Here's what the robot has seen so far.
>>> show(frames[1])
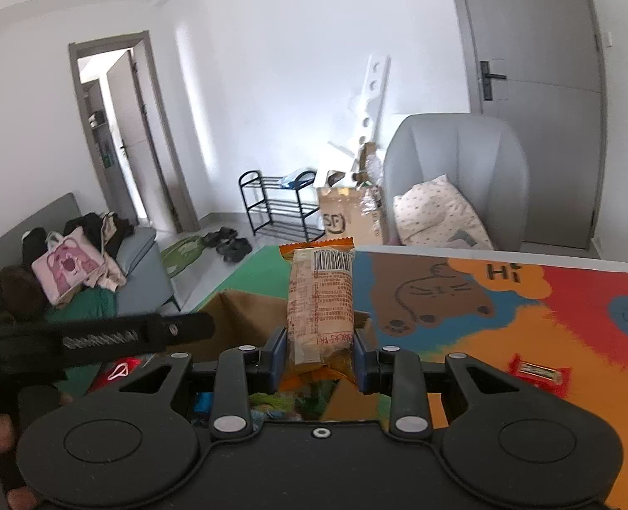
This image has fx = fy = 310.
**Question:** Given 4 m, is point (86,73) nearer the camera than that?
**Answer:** Yep.

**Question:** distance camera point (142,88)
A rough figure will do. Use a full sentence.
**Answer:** The estimated depth of point (142,88) from the camera is 2.3 m.

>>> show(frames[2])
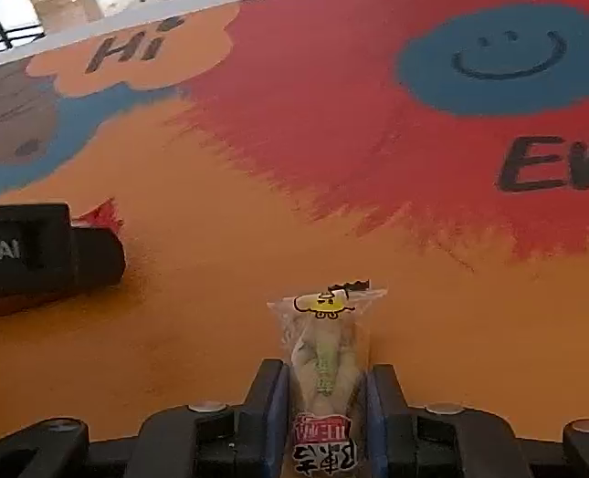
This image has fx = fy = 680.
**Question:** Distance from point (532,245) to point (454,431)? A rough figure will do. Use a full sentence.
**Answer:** From point (454,431) to point (532,245) it is 0.1 m.

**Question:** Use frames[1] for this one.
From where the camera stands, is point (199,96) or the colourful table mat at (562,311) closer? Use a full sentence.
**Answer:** Between the colourful table mat at (562,311) and point (199,96), the nearer to the camera turns out to be the colourful table mat at (562,311).

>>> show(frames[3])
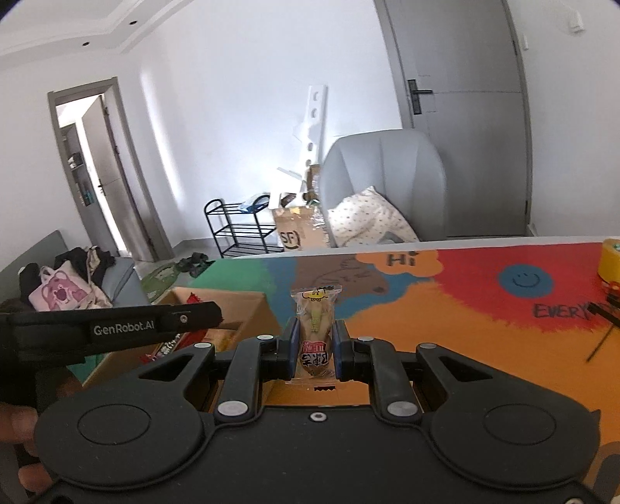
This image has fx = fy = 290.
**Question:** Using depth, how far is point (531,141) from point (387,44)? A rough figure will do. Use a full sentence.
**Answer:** The actual distance between point (531,141) and point (387,44) is close to 1.1 m.

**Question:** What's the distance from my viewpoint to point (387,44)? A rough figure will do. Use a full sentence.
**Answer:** In this image, the depth of point (387,44) is roughly 1.4 m.

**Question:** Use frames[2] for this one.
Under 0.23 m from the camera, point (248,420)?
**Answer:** Yep.

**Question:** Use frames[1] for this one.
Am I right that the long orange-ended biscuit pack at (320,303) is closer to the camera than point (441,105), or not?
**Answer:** Yep.

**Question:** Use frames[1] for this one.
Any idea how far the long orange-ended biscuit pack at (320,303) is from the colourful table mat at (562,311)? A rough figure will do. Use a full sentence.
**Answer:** As the crow flies, the long orange-ended biscuit pack at (320,303) to the colourful table mat at (562,311) is 0.4 m.

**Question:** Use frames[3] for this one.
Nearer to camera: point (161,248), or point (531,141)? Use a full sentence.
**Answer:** Point (161,248) and point (531,141) differ in depth, and the closer of them is point (531,141).

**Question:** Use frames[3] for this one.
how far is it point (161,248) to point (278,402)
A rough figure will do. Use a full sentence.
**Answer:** The 3D distance between point (161,248) and point (278,402) comes to 3.0 m.

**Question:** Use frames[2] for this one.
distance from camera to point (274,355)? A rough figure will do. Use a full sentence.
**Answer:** The depth of point (274,355) is 0.2 m.

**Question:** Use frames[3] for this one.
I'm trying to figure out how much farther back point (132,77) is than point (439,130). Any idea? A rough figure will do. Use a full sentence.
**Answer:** With point (439,130) set to zero depth, point (132,77) sits at 0.4 m.

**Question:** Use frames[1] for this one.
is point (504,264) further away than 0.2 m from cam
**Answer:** Yep.

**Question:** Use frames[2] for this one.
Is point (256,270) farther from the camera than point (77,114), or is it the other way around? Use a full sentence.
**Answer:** Checking point (256,270) against point (77,114), the farther from the camera turns out to be point (77,114).

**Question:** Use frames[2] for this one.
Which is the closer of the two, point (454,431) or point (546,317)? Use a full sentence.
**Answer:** Comparing point (454,431) and point (546,317), the smaller distance from the camera belongs to point (454,431).

